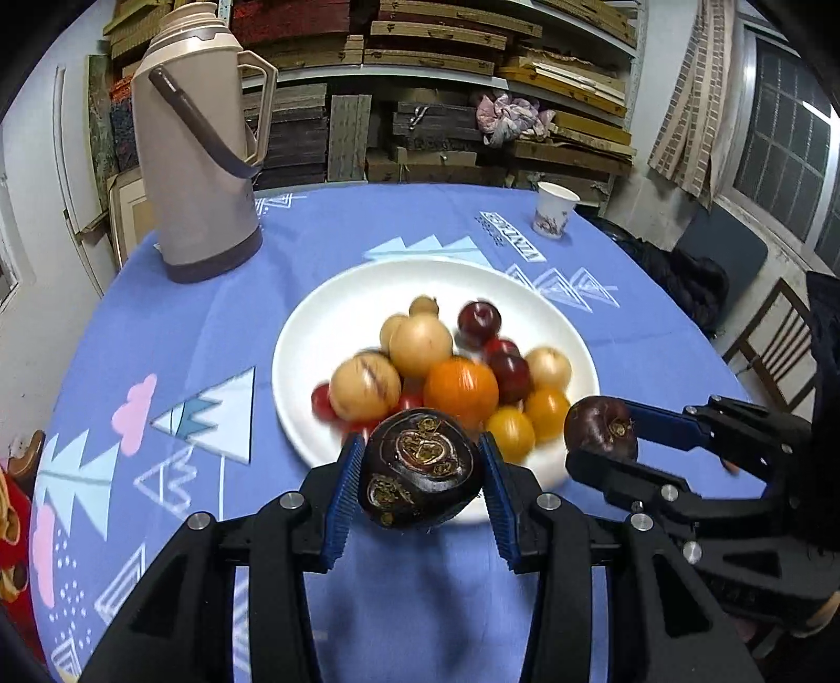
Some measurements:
Input: Would cropping away the right half of this picture keep the paper cup in view?
Output: no
Input: If the image were flipped only top to bottom, which side of the dark oval fruit at [421, 463] would the paper cup be on, right or left?
Output: right
Input: Suppose a cable pulls the tan round fruit at [366, 387] and the paper cup toward the lens at the same speed. Does the paper cup arrive first?
Output: no
Input: Scrolling through this picture from its lower end, which of the dark oval fruit at [421, 463] or the paper cup do you come across first?
Output: the dark oval fruit
